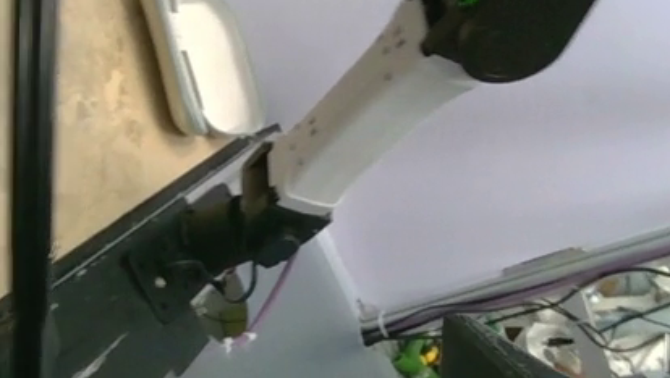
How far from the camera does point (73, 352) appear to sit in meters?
0.496

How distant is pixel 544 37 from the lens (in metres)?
0.433

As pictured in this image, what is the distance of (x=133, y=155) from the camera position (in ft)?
2.114

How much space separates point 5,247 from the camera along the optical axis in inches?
18.85

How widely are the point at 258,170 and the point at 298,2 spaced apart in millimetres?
332

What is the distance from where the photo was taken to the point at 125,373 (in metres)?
0.529

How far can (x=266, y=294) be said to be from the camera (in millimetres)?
764

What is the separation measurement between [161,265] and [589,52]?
0.512 metres

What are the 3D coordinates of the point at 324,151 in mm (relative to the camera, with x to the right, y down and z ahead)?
(-9, -29, 538)

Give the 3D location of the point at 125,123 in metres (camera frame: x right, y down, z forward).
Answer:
(-0.198, -0.062, 0.646)

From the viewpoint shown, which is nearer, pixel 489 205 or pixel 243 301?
pixel 243 301

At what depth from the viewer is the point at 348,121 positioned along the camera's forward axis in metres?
0.520

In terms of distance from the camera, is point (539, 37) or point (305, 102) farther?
point (305, 102)

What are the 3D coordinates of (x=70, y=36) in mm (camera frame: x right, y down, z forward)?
(-239, -138, 615)

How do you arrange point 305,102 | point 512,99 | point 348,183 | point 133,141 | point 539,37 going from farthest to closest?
point 305,102 → point 512,99 → point 133,141 → point 348,183 → point 539,37

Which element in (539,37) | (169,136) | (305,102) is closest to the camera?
(539,37)

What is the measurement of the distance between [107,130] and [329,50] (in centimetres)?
33.8

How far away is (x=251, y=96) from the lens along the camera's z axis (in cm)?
82.0

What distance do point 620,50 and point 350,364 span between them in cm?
48.1

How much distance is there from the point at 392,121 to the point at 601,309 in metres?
0.507

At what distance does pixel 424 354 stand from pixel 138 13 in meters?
0.638

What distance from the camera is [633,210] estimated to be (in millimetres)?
828
